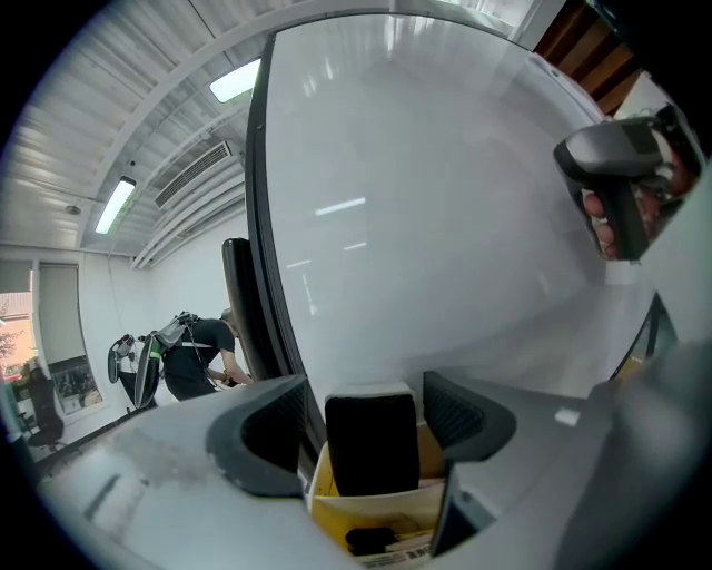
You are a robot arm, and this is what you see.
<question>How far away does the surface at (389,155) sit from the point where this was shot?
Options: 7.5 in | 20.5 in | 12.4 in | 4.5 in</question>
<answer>4.5 in</answer>
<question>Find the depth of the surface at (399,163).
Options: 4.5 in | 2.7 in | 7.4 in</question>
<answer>4.5 in</answer>
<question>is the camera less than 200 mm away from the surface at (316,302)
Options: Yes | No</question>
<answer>Yes</answer>
